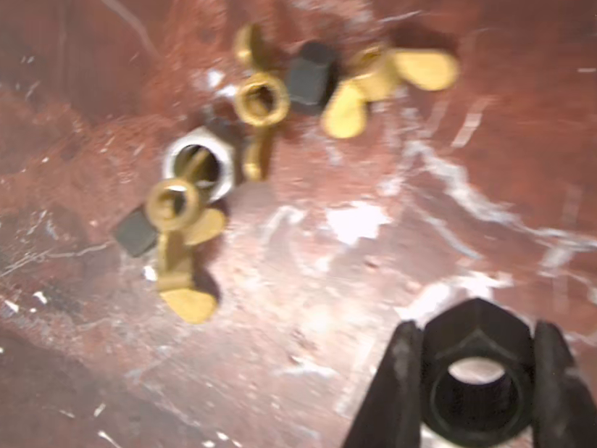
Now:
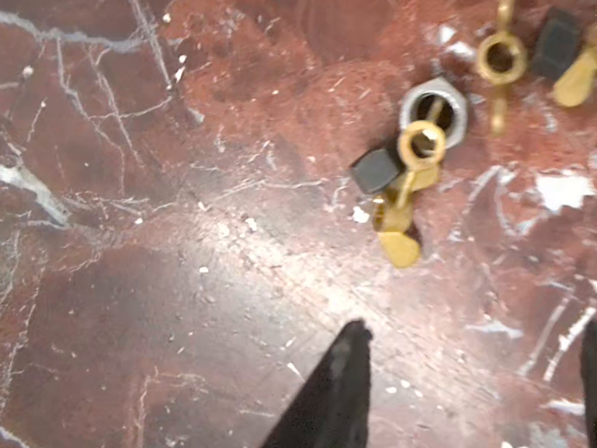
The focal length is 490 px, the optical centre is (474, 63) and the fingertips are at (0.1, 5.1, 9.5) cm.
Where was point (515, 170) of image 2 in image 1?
[304, 208]
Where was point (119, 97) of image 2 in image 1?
out of view
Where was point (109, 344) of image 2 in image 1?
out of view
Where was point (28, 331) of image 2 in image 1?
out of view
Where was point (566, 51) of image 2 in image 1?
[313, 88]
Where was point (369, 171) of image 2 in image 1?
[128, 235]
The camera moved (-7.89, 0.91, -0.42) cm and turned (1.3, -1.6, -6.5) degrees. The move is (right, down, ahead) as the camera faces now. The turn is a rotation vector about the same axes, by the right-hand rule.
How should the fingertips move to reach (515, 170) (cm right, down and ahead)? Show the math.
Same point in image 1: (304, 208)
Lens distortion: small
With the camera's turn undone = (304, 208) rotated by (-1.3, 1.6, 6.5) degrees = (302, 199)
Parallax in x = 302 - 515 = -213 px
Pixels from centre = 302 - 474 = -172 px
Depth = (focal length · move right - pixels from centre · move ahead) / parallax = (490 · (-7.89) - (-172) · (-0.42)) / (-213) = (-3866.1 - 72.24) / (-213) = -3938.34 / (-213) = 18.5 cm
Right of the camera ≈ 1.5 cm
Down from the camera ≈ 3.8 cm
Offset = (right, down, depth) - fingertips = (1.5, 3.8, 18.5) - (0.1, 5.1, 9.5) = (1.4, -1.3, 9.0) cm
Between the fingers? no
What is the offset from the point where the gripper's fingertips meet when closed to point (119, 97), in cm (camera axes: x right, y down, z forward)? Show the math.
Same point in image 1: out of view, so can't triangulate
Depth by eye ≈ 18.8 cm
Right of the camera = (x - centre x) · depth / focal length = (119 - 474) · 18.8 / 490 = -13.6 cm
Down from the camera = (y - centre y) · depth / focal length = (97 - 63) · 18.8 / 490 = 1.3 cm
Offset = (right, down, depth) - fingertips = (-13.6, 1.3, 18.8) - (0.1, 5.1, 9.5) = (-13.7, -3.8, 9.3) cm
Between the fingers? no
